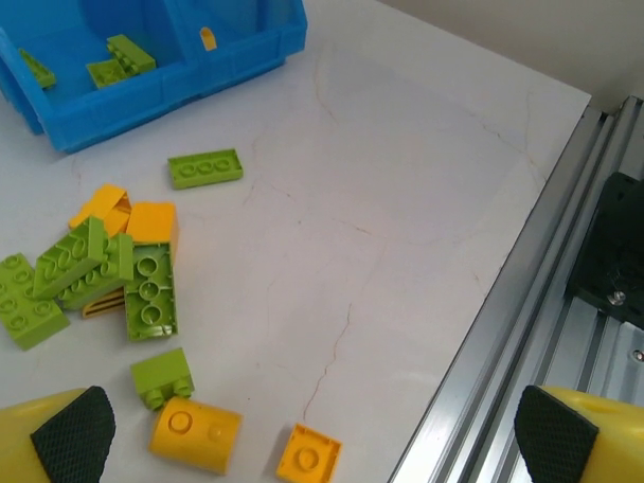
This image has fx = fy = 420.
the on-screen vertical direction for getting the small green lego at (162, 376) to the orange square lego at (307, 460) is down
Left/right direction to push the orange round lego at (194, 434) to the orange square lego at (307, 460): right.
As seen in the photo, from the small green lego at (162, 376) the gripper is off to the right.
